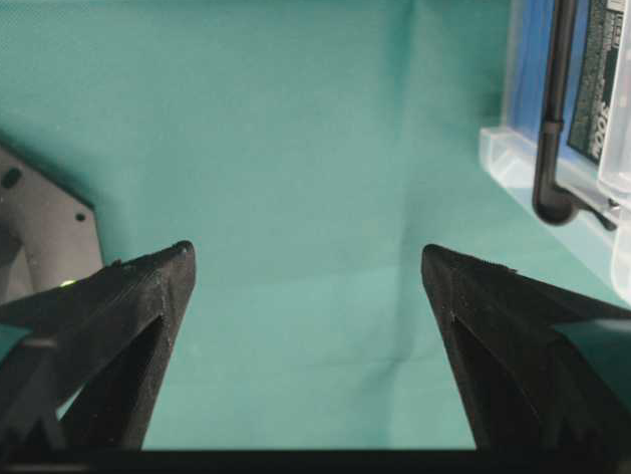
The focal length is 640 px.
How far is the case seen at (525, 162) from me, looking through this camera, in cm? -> approximately 35.9 cm
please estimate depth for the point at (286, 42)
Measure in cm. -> approximately 35.4 cm
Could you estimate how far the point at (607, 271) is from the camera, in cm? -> approximately 28.0 cm
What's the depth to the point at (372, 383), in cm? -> approximately 46.9 cm
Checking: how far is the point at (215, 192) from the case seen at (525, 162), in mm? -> approximately 180 mm
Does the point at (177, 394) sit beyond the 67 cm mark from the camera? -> nope
